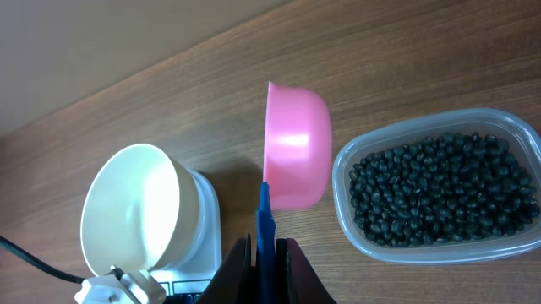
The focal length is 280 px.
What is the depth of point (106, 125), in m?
0.576
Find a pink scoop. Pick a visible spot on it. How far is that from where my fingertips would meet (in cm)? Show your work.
Where the fingertips would meet: pixel (267, 252), depth ≈ 9.5 cm
Pink scoop: pixel (297, 165), depth ≈ 12.8 cm
Forward = object depth − fingertip depth = 12.8 − 9.5 = 3.3 cm
Right of the fingertips ≈ 1.4 cm
Down from the fingertips ≈ -2.9 cm
Straight-line distance = √(forward² + right² + down²) = √(3.3² + 1.4² + (-2.9)²) = 4.6 cm
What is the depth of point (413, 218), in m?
0.247
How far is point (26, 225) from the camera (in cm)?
60.2
